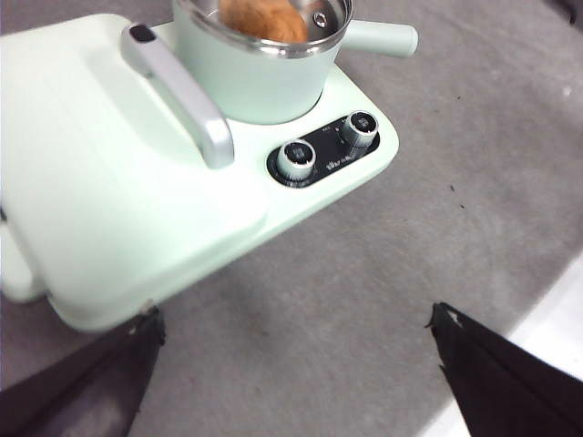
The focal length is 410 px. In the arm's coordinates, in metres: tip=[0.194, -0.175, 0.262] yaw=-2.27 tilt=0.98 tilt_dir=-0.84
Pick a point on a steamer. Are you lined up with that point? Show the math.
Steamer: at (256, 82)
Spot straight below the gripper: (237, 436)
Offset right in the image ≈ -0.014 m, ignoring height (the point only appears right of the landing spot because of the viewpoint)
Offset up in the image ≈ 0.251 m
Image right, in the arm's axes = (cos(yaw), sin(yaw)) = (cos(-2.27), sin(-2.27)) = (-0.644, -0.765)
Image up, in the arm's axes = (-sin(yaw), cos(yaw)) = (0.765, -0.644)
Move = offset right × image right + offset up × image up = -0.014 × (-0.644, -0.765) + 0.251 × (0.765, -0.644) = (0.201, -0.151) m
New position = tip + move = (0.194, -0.175) + (0.201, -0.151) = (0.395, -0.326) m
Length of the move = √(0.201² + (-0.151)²) = 0.251 m
Lined up (within 0.02 m)? 0.251 ≥ 0.02, so no
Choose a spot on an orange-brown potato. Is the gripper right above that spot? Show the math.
Orange-brown potato: at (265, 20)
Spot straight below the gripper: (237, 436)
Offset right in the image ≈ -0.012 m, ignoring height (the point only appears right of the landing spot because of the viewpoint)
Offset up in the image ≈ 0.297 m
Image right, in the arm's axes = (cos(yaw), sin(yaw)) = (cos(-2.27), sin(-2.27)) = (-0.644, -0.765)
Image up, in the arm's axes = (-sin(yaw), cos(yaw)) = (0.765, -0.644)
Move = offset right × image right + offset up × image up = -0.012 × (-0.644, -0.765) + 0.297 × (0.765, -0.644) = (0.235, -0.182) m
New position = tip + move = (0.194, -0.175) + (0.235, -0.182) = (0.429, -0.357) m
Length of the move = √(0.235² + (-0.182)²) = 0.297 m
Lined up (within 0.02 m)? 0.297 ≥ 0.02, so no
